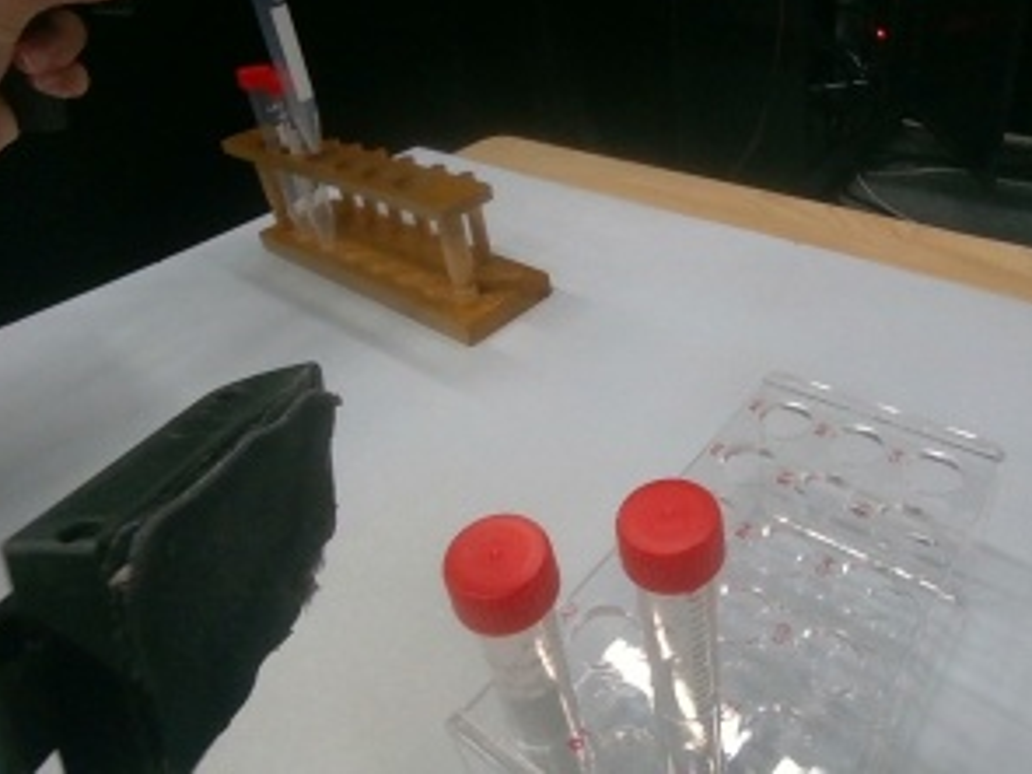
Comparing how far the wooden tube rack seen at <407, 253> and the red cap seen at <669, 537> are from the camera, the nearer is the red cap.
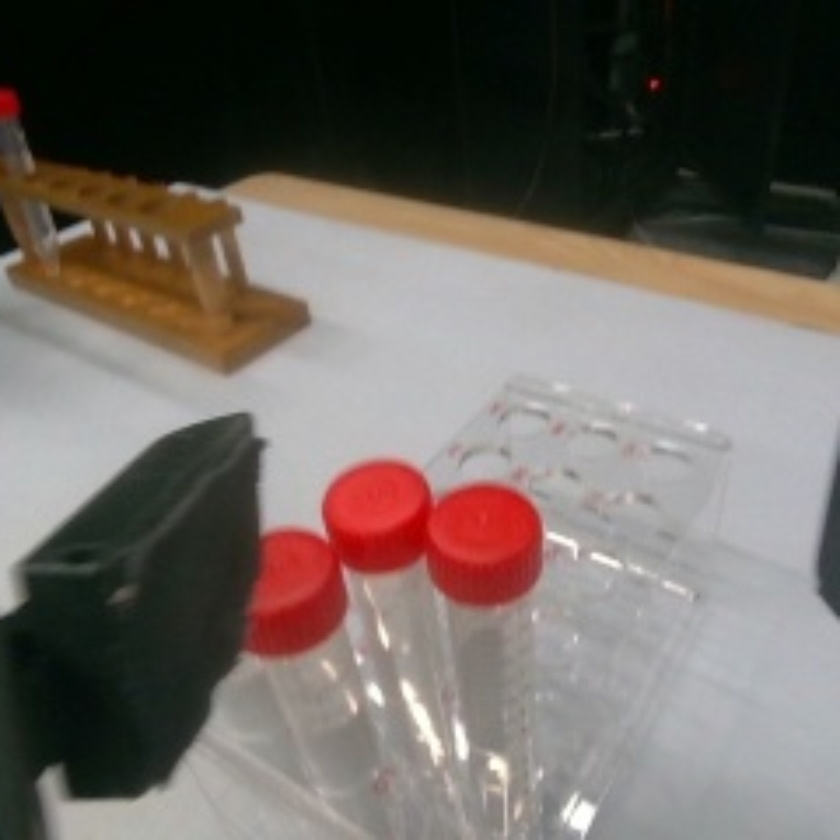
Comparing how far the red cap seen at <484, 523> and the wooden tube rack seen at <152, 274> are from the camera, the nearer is the red cap.
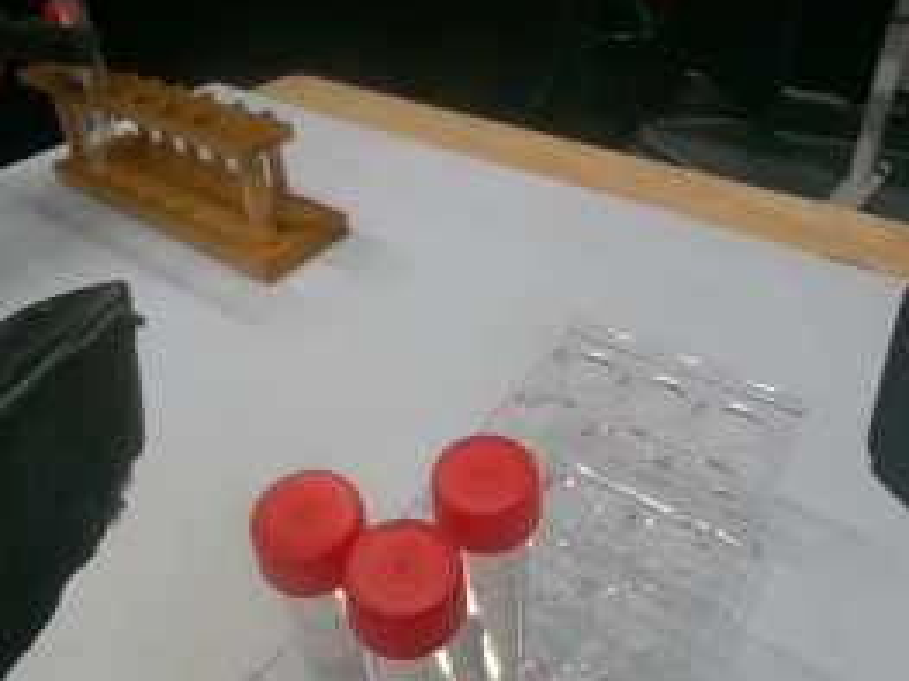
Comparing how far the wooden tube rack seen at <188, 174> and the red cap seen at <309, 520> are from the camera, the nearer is the red cap.
